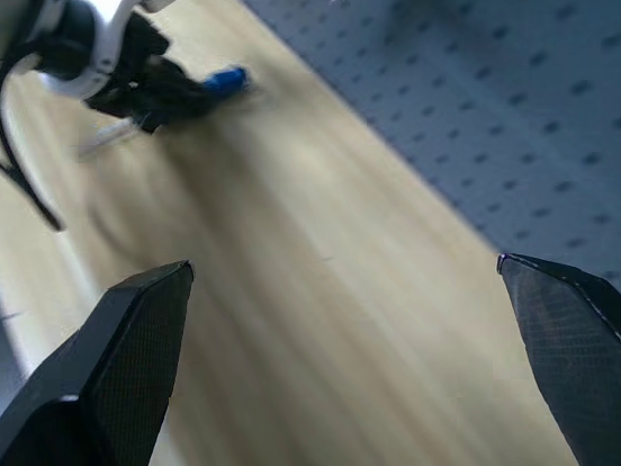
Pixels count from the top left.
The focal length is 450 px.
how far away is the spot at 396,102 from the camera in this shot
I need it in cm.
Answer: 32.7 cm
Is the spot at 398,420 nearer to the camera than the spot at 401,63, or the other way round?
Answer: the spot at 398,420
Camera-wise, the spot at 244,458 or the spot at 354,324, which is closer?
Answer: the spot at 244,458
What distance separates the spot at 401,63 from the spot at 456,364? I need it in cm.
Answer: 20.0 cm
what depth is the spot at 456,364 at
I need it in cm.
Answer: 27.1 cm
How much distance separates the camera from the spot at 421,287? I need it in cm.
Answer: 29.6 cm
